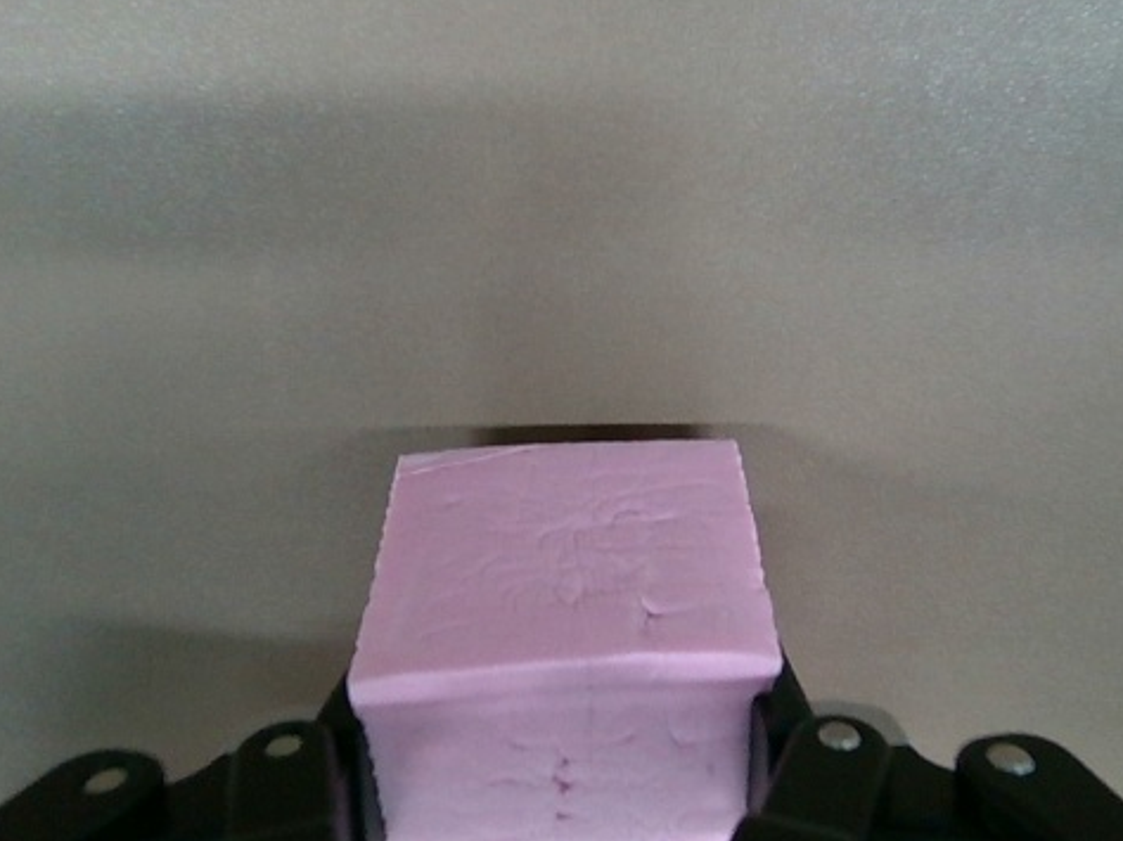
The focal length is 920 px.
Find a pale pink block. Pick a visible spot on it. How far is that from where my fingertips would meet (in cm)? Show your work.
Where the fingertips would meet: at (575, 650), depth ≈ 16.4 cm
Pale pink block: at (569, 638), depth ≈ 13.0 cm
Forward = object depth − fingertip depth = 13.0 − 16.4 = -3.4 cm
Right of the fingertips ≈ 0.1 cm
Down from the fingertips ≈ -1.4 cm
Distance = √(forward² + right² + down²) = √((-3.4)² + 0.1² + (-1.4)²) = 3.7 cm
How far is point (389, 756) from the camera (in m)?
0.128
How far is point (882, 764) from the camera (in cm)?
10.9
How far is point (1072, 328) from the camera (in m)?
0.182
